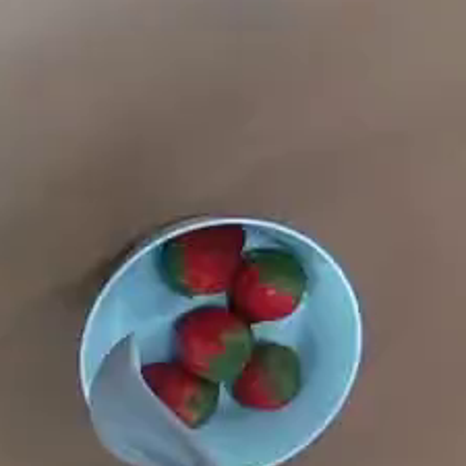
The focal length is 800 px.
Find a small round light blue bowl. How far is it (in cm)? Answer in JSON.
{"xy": [245, 440], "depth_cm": 36.5}
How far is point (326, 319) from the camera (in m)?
0.363
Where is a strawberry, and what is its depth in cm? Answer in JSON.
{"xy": [199, 261], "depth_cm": 33.1}
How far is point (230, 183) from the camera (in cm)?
36.1
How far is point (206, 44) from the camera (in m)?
0.340
